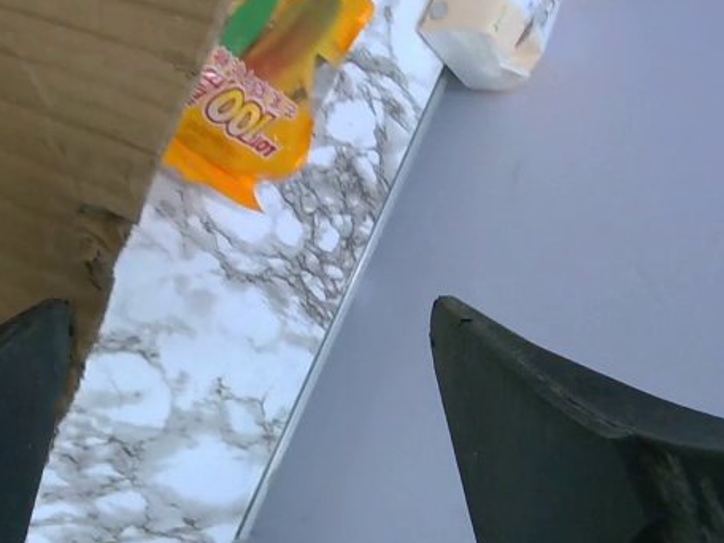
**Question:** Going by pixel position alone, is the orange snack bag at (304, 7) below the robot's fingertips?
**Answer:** no

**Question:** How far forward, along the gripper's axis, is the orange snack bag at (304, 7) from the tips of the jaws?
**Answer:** approximately 257 mm

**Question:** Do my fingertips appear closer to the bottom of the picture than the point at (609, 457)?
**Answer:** no

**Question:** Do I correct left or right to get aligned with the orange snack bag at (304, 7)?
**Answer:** right

